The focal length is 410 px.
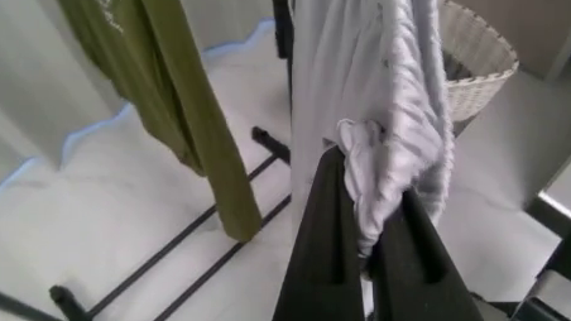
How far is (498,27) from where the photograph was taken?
4.902 ft

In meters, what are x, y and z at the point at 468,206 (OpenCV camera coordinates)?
(0.543, 0.137, 1.177)

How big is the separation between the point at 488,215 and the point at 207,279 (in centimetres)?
81.7

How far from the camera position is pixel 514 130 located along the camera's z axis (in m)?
1.329

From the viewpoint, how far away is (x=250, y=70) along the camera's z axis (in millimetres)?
1569

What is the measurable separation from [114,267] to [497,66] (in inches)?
44.30

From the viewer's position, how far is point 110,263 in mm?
1156

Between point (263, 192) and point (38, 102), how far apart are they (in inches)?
28.11

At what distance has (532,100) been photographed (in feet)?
4.609

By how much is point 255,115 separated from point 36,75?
0.648 m

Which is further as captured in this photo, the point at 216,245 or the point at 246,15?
the point at 246,15

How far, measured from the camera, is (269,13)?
5.488 ft

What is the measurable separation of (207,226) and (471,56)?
85.6cm

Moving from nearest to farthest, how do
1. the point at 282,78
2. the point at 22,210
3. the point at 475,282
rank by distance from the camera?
1. the point at 475,282
2. the point at 22,210
3. the point at 282,78

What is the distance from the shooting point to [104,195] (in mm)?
1289

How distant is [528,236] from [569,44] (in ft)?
2.365

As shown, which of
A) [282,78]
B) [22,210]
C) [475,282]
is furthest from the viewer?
[282,78]

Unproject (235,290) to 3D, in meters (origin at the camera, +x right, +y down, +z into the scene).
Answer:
(-0.130, 0.342, 1.088)

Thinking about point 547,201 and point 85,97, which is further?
point 85,97

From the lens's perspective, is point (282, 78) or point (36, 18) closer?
point (36, 18)

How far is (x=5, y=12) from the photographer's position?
107.9cm

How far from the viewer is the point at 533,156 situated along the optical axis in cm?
126.6

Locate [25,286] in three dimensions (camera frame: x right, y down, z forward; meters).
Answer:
(-0.689, 0.336, 1.137)
